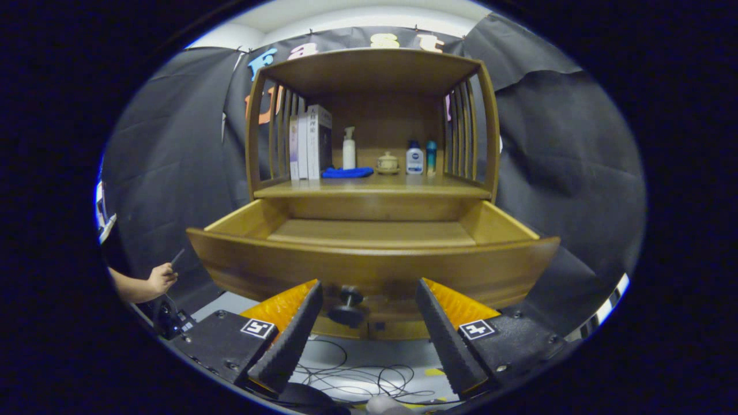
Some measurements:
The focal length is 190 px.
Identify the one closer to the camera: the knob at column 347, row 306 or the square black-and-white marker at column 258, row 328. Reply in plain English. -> Looks like the square black-and-white marker.
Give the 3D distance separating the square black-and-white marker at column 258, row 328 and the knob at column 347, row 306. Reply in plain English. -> Around 0.102m.
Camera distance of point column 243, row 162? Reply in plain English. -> Somewhere near 0.827m.
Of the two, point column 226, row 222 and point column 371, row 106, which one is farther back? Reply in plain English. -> I'd go with point column 371, row 106.
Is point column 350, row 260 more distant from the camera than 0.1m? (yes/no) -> yes
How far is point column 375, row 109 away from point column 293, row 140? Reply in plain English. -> Best guess: 0.327m.
